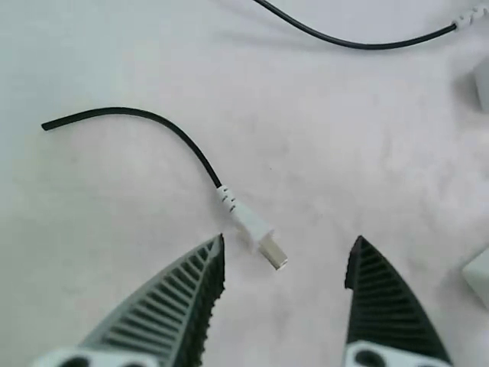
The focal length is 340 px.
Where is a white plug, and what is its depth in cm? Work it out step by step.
Location: (257, 231)
Edges: (218, 192), (287, 262)
Apparent size = sqrt((287 - 218)^2 + (262 - 192)^2) = 98 px
Actual size ≈ 5.1 cm
Depth = focal length * actual size / apparent size = 340 * 5.1 / 98 = 17.7 cm
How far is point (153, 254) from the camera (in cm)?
19.0
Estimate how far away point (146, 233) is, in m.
0.19
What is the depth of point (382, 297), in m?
0.10
